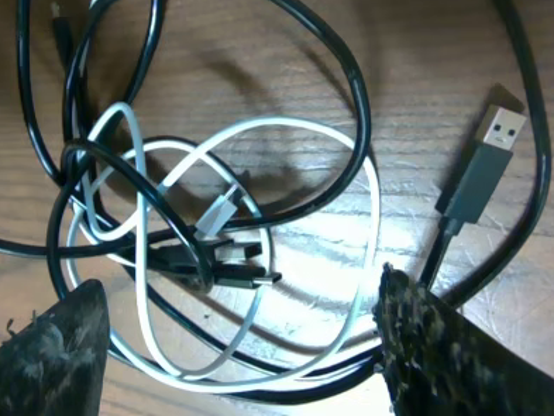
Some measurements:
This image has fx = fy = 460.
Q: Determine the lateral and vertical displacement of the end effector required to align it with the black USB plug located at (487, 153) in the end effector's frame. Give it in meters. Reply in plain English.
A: 0.084 metres to the right and 0.011 metres up to line up with the black USB plug located at (487, 153).
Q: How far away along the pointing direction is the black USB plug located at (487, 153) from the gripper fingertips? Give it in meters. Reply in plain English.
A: That'd be 0.066 metres.
